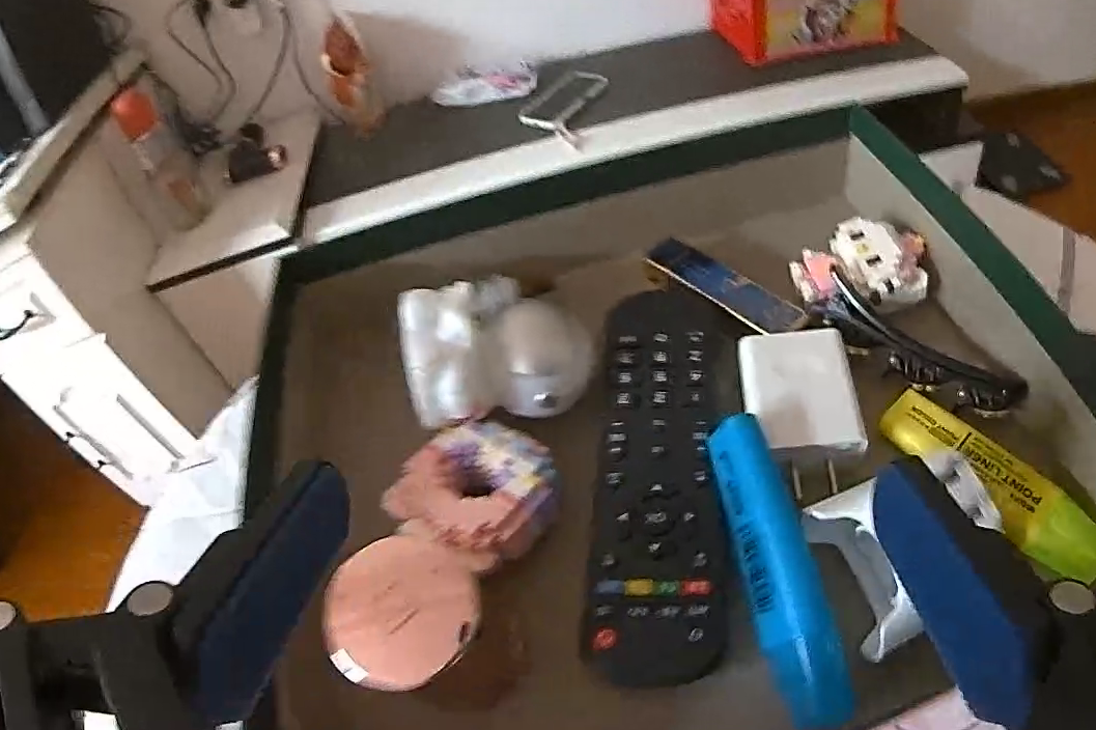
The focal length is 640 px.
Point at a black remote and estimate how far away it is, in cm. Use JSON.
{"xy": [656, 487], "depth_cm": 19.9}
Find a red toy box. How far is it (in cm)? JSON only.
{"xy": [802, 7], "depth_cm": 99.7}
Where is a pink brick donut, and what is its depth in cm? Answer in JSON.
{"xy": [479, 494], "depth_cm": 20.6}
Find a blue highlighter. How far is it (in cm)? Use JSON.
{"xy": [777, 566], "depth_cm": 16.3}
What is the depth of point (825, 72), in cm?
102.0
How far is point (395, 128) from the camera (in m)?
1.08
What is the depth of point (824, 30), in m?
1.04
